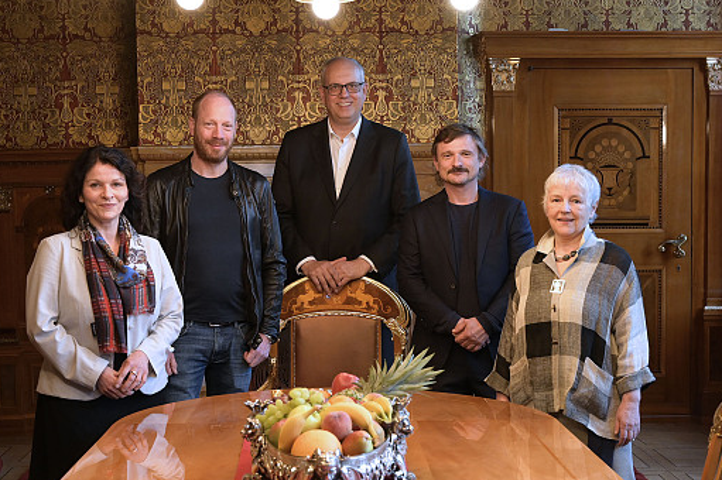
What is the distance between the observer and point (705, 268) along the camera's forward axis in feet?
19.9

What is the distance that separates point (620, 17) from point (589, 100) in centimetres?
55

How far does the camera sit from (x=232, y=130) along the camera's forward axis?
147 inches

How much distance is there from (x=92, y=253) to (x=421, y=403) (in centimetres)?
121

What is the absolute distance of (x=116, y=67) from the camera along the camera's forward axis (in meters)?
5.81

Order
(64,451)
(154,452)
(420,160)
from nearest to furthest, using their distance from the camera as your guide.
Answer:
(154,452)
(64,451)
(420,160)

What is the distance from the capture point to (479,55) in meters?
5.88

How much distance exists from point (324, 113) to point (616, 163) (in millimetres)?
1909

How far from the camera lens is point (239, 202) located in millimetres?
3725

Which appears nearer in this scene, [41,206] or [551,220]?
[551,220]

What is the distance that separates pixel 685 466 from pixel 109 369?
11.2 feet

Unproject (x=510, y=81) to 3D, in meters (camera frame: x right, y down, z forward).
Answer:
(0.92, -0.98, 5.84)

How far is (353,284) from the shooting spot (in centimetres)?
348

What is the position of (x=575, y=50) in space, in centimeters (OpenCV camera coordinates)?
(133, -118, 588)

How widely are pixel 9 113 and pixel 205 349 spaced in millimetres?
2926

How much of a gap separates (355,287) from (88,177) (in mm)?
1029

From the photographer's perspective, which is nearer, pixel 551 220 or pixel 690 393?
pixel 551 220

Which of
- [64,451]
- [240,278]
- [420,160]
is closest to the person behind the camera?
[64,451]

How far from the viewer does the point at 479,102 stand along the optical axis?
5.93m

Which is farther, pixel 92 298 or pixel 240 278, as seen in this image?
pixel 240 278

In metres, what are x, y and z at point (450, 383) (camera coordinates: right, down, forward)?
(0.34, 0.56, 3.66)

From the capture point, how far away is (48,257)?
3118 mm

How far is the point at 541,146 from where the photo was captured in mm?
6017
